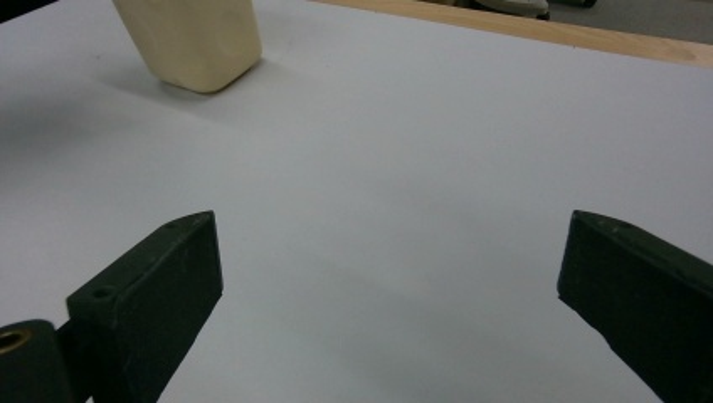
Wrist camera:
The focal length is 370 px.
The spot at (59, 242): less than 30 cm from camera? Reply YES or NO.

YES

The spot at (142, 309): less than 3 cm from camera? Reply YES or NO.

NO

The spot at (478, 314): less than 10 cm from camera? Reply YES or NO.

NO

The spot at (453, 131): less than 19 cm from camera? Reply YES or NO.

NO

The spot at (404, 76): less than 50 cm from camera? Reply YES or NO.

YES

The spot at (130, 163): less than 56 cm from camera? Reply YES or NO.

YES

